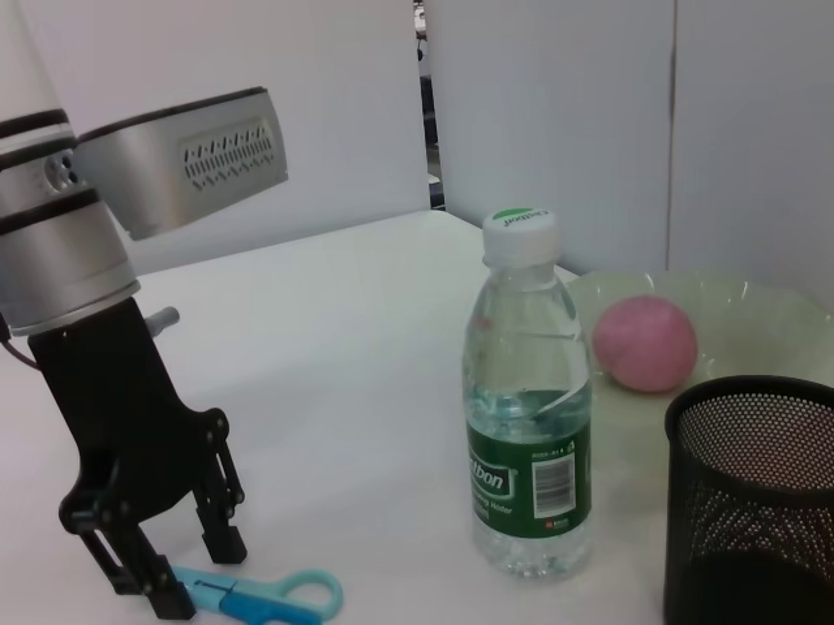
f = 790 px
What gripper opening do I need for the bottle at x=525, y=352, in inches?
Roughly 2.2 in
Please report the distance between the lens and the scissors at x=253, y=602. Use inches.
Roughly 15.2 in
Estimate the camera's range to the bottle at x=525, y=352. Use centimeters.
Roughly 34.5 cm
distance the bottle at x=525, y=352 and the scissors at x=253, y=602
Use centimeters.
Roughly 18.2 cm
